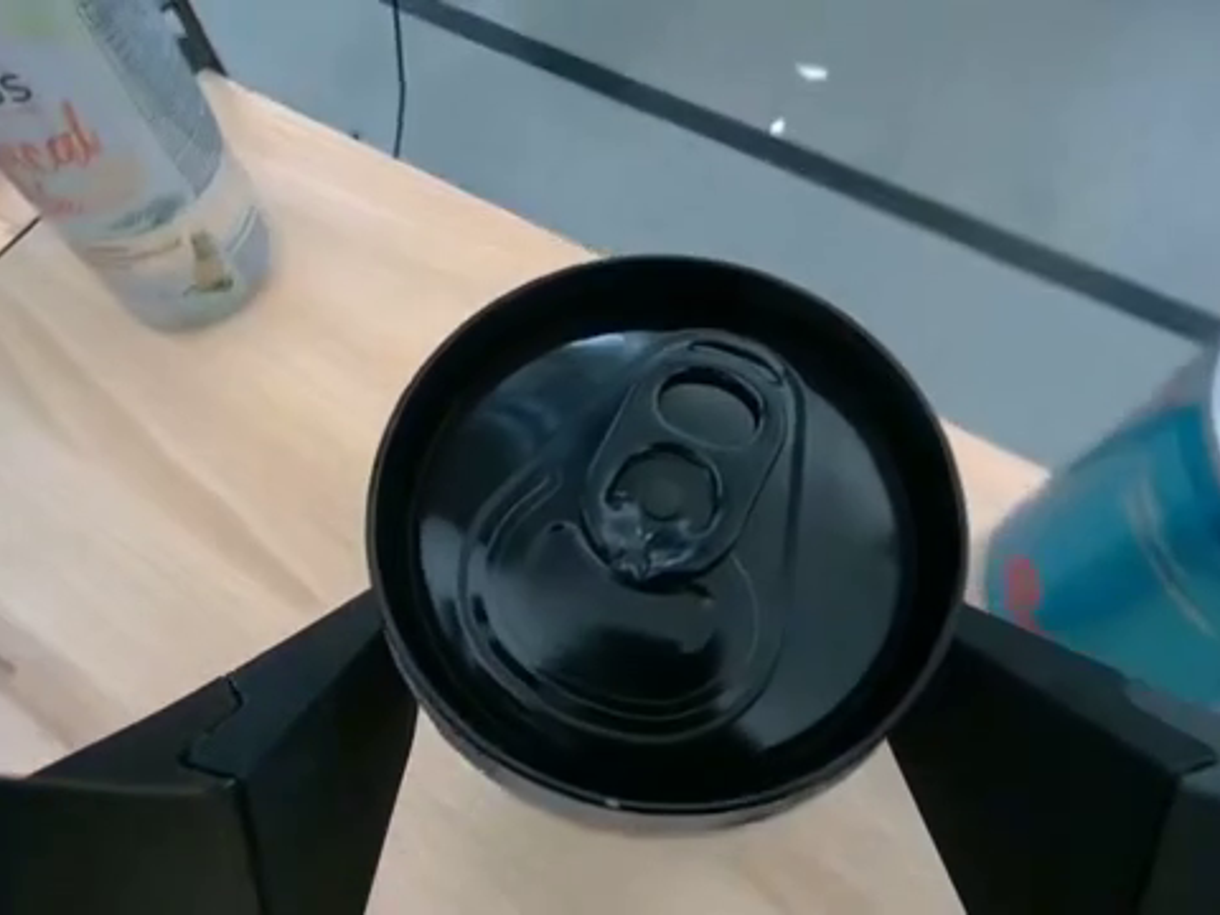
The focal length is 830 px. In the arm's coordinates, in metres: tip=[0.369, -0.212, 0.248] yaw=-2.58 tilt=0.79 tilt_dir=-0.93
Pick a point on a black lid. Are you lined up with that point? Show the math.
Black lid: pixel (664, 519)
Going straight down, the gripper lands at: (654, 602)
Error right in the picture ≈ 0.001 m
Error up in the picture ≈ 0.002 m
Picture right, in the arm's axes = (cos(yaw), sin(yaw)) = (cos(-2.58), sin(-2.58)) = (-0.846, -0.533)
Picture up, in the arm's axes = (-sin(yaw), cos(yaw)) = (0.533, -0.846)
Move = error right × picture right + error up × picture up = 0.001 × (-0.846, -0.533) + 0.002 × (0.533, -0.846) = (0.000, -0.002) m
Target = tip + move = (0.369, -0.212) + (0.000, -0.002) = (0.369, -0.214) m
Distance to move = √(0.000² + (-0.002)²) = 0.002 m
Lined up (within 0.02 m)? 0.002 < 0.02, so yes
